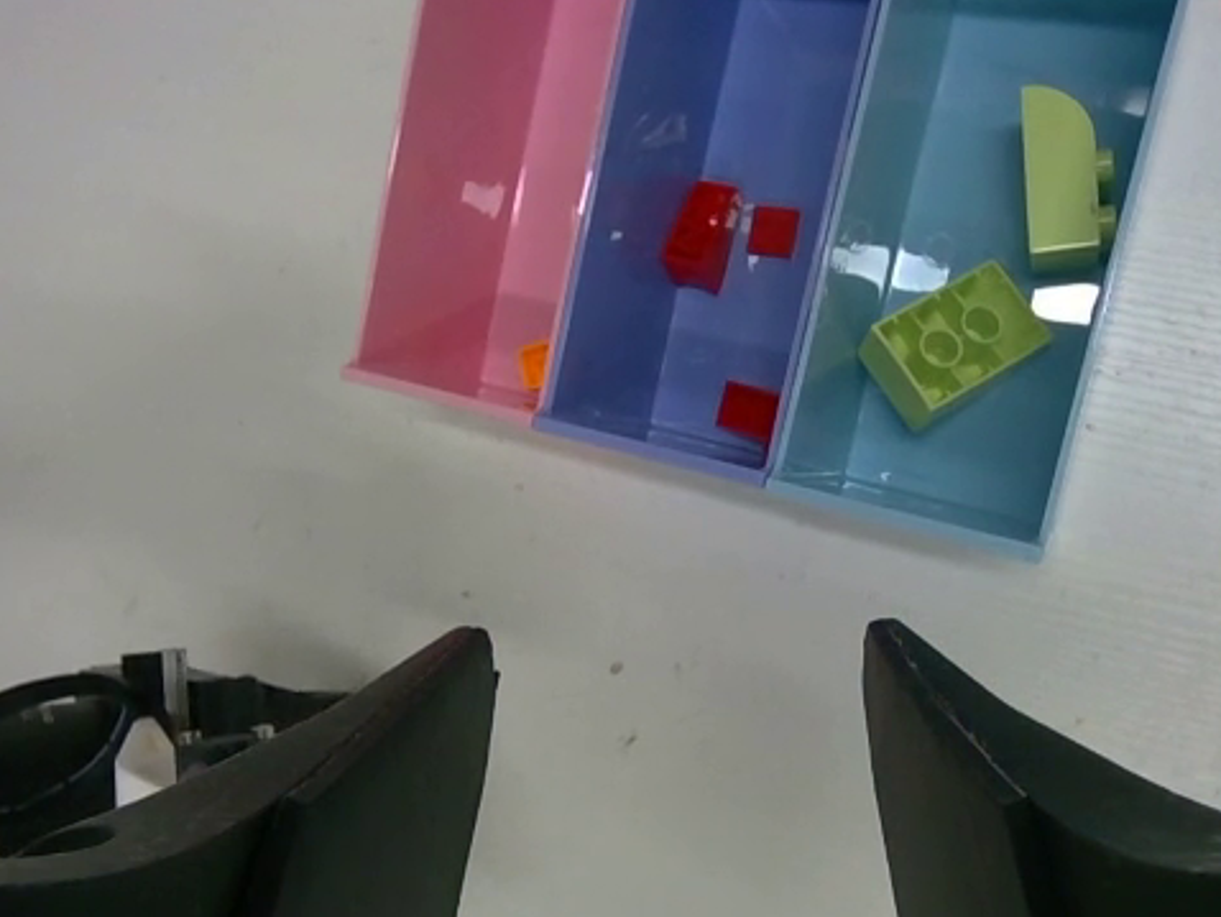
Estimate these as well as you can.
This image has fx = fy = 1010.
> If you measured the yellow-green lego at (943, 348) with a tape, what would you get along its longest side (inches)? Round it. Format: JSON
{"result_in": 2}
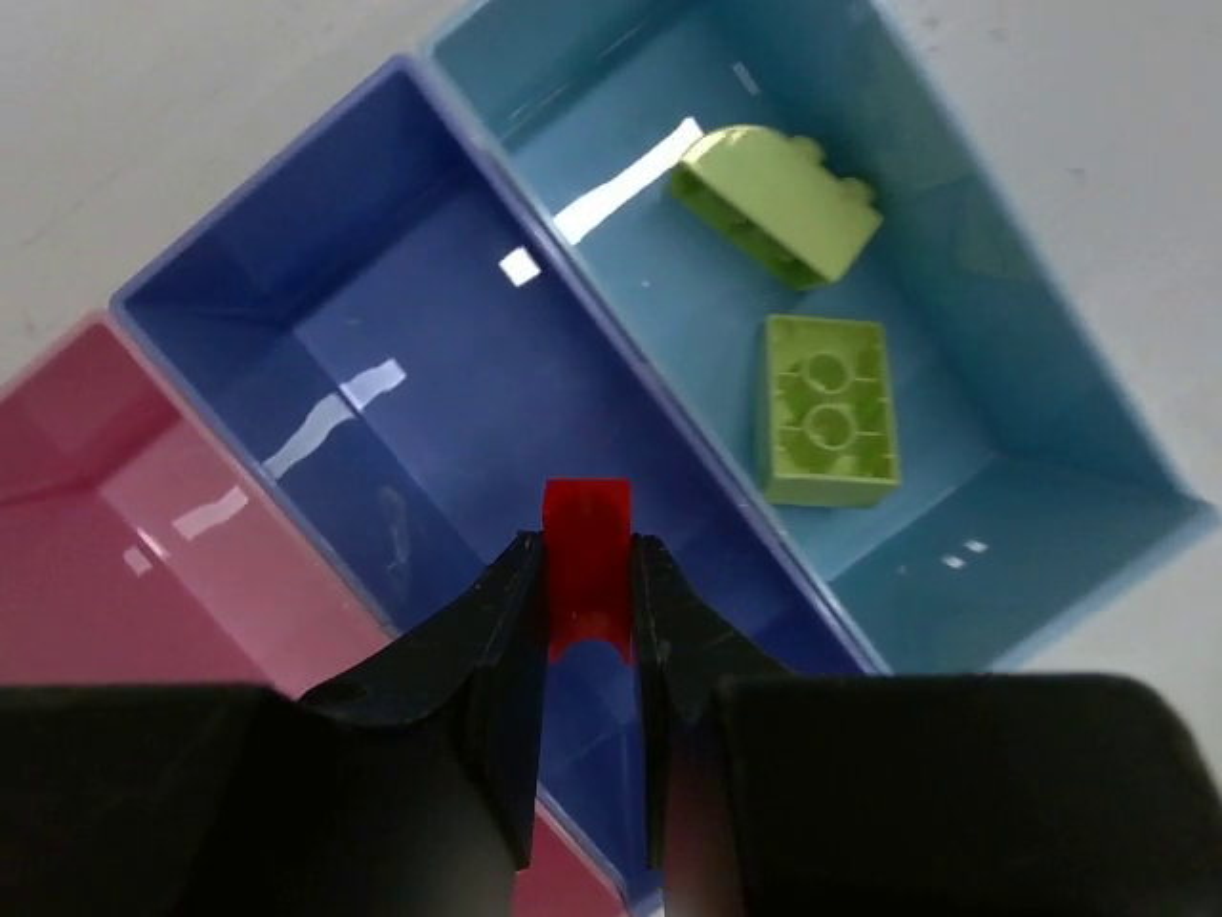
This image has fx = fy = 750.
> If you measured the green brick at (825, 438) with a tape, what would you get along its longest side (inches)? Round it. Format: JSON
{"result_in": 2}
